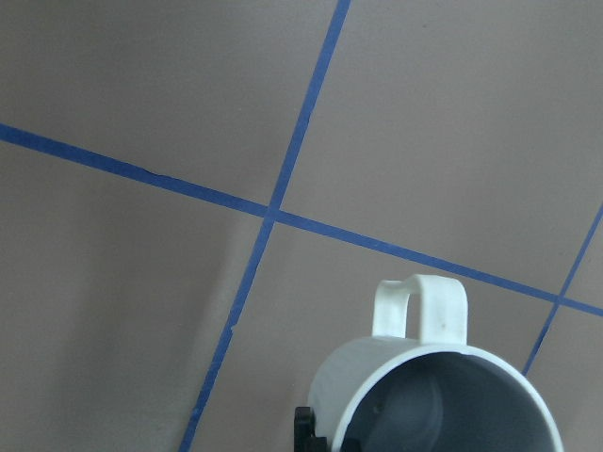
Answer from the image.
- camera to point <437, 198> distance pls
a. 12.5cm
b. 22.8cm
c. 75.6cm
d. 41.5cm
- d
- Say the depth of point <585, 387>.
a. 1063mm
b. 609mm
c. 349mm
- b
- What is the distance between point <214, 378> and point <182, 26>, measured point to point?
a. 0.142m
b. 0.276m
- b
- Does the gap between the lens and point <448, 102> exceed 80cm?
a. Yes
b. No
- b
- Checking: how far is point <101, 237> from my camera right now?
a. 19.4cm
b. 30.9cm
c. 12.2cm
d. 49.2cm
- b
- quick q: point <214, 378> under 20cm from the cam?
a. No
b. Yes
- a
